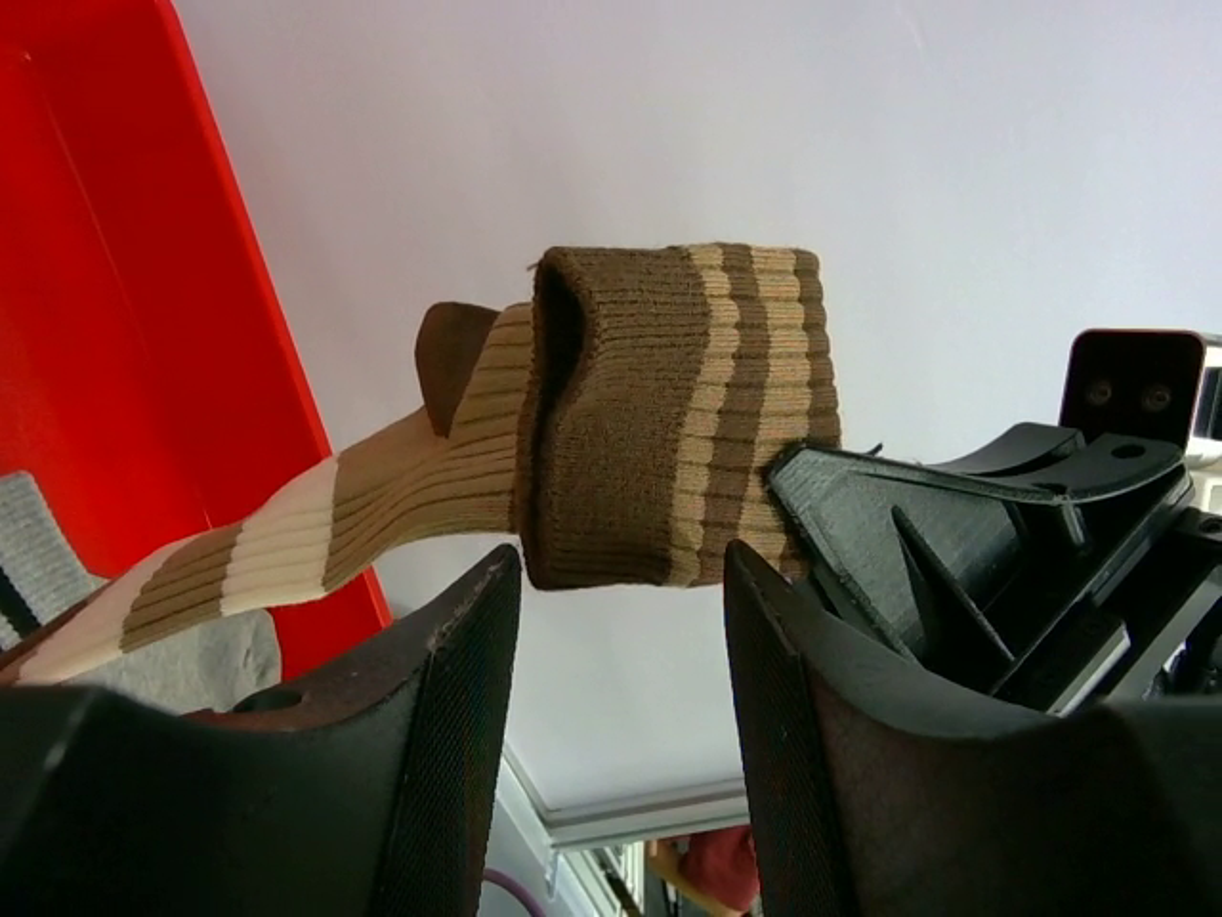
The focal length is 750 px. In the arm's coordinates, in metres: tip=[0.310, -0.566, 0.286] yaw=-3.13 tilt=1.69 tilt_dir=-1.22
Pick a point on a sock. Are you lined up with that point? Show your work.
Sock: at (684, 358)
Going straight down, the gripper lands at: (614, 554)
Gap right in the picture ≈ -0.030 m, after correcting for the viewing angle (in raw pixels, the point is right of the landing spot)
Gap up in the picture ≈ 0.014 m
Picture right, in the arm's axes = (cos(yaw), sin(yaw)) = (cos(-3.13), sin(-3.13)) = (-1.000, -0.012)
Picture up, in the arm's axes = (-sin(yaw), cos(yaw)) = (0.012, -1.000)
Move = gap right × picture right + gap up × picture up = -0.030 × (-1.000, -0.012) + 0.014 × (0.012, -1.000) = (0.030, -0.014) m
New position = tip + move = (0.310, -0.566) + (0.030, -0.014) = (0.340, -0.580) m
Distance to move = √(0.030² + (-0.014)²) = 0.033 m
Lined up (within 0.02 m)? 0.033 ≥ 0.02, so no
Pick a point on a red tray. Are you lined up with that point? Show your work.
Red tray: at (159, 411)
Going straight down, the gripper lands at: (614, 554)
Gap right in the picture ≈ -0.005 m
Gap up in the picture ≈ 0.231 m
Picture right, in the arm's axes = (cos(yaw), sin(yaw)) = (cos(-3.13), sin(-3.13)) = (-1.000, -0.012)
Picture up, in the arm's axes = (-sin(yaw), cos(yaw)) = (0.012, -1.000)
Move = gap right × picture right + gap up × picture up = -0.005 × (-1.000, -0.012) + 0.231 × (0.012, -1.000) = (0.008, -0.231) m
New position = tip + move = (0.310, -0.566) + (0.008, -0.231) = (0.318, -0.797) m
Distance to move = √(0.008² + (-0.231)²) = 0.231 m
Lined up (within 0.02 m)? 0.231 ≥ 0.02, so no
